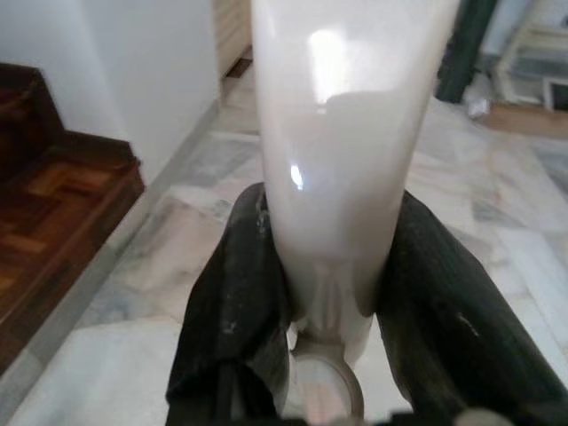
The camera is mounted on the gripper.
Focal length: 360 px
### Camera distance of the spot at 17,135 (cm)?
86.5cm

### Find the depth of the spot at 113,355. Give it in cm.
80.8cm

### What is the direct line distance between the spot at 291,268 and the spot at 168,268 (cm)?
95.2cm

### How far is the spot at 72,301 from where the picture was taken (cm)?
82.7cm

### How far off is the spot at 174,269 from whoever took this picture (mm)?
950mm

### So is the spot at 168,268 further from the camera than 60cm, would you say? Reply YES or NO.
YES

